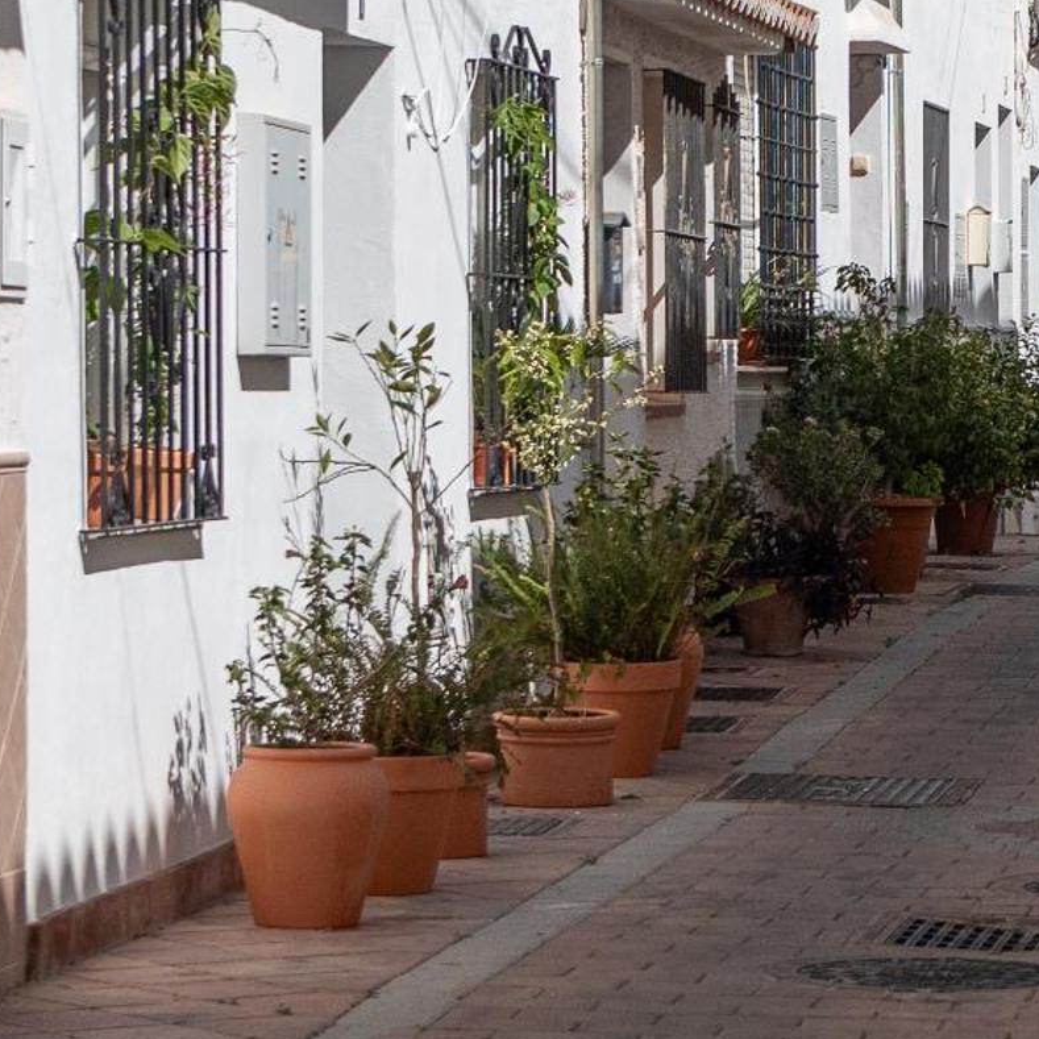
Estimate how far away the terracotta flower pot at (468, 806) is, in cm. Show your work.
Edge pixels: (475, 751), (464, 860)
True size ≈ 37.8 cm
Size in pixels = √((475 - 464)² + (860 - 751)²) = 110 px
Focal length ≈ 3460 px
Distance = focal length × true size / size in pixels = 3460 × 37.8 / 110 = 1189.0 cm
